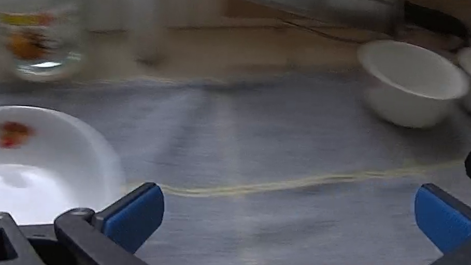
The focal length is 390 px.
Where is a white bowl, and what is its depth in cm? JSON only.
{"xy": [430, 85], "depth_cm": 40.6}
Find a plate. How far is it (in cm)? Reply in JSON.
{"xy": [33, 164], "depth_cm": 23.3}
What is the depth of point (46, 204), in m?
0.219
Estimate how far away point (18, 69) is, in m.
0.336
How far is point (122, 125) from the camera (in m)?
0.308
